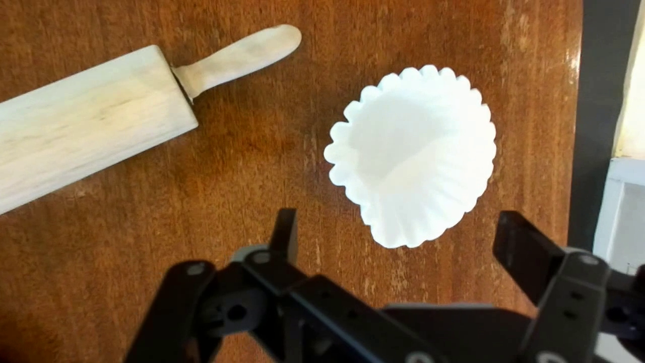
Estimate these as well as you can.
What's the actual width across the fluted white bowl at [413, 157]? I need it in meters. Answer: Around 0.135 meters across.
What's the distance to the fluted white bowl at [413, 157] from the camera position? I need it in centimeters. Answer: It's roughly 33.3 centimeters from the lens.
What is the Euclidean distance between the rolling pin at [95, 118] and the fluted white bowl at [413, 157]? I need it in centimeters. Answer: They're about 24.3 centimeters apart.
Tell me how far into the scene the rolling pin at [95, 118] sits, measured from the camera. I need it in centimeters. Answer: That's 21.0 centimeters.
